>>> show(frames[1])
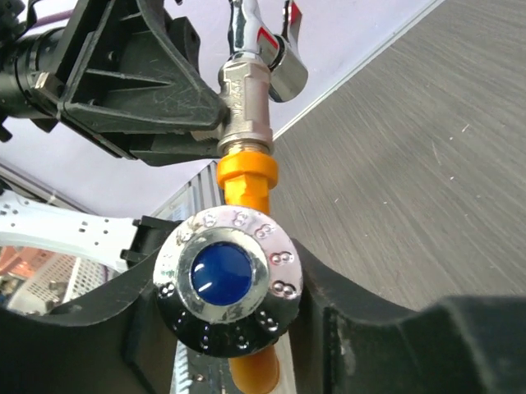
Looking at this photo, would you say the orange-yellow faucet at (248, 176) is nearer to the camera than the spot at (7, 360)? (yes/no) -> no
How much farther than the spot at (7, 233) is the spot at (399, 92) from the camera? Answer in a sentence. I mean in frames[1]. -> That's about 0.094 m.
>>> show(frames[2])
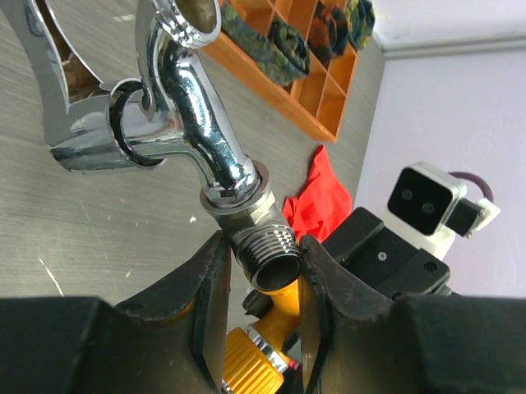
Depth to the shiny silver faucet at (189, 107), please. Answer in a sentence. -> I'd estimate 0.102 m.
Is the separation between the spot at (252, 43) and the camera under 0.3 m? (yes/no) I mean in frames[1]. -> yes
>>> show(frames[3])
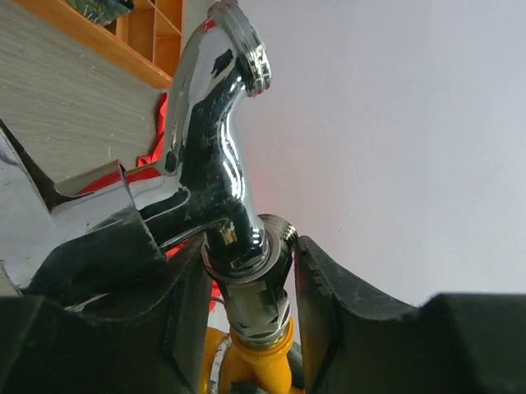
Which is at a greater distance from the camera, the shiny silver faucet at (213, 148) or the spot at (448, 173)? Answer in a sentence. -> That's the spot at (448, 173).
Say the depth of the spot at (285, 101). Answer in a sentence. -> The spot at (285, 101) sits about 0.836 m away.
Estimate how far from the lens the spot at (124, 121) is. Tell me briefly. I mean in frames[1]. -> Close to 0.169 m.
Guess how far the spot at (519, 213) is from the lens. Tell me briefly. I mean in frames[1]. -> Around 0.326 m.
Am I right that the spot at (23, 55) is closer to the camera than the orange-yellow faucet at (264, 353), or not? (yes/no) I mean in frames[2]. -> no
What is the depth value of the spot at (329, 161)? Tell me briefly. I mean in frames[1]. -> Approximately 0.528 m.
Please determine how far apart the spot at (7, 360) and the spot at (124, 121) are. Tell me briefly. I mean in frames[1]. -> Around 0.146 m.
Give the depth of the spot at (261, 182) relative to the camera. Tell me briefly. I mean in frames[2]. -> Somewhere near 0.119 m.
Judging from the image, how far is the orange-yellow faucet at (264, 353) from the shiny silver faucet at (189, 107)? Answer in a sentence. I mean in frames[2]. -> I'd say 0.130 m.
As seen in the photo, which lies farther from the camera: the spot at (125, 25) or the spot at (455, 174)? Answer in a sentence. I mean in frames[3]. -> The spot at (455, 174) is further away.
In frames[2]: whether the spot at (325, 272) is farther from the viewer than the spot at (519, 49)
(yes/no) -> no
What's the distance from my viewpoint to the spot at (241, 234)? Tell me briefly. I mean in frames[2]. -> Maybe 0.123 m.
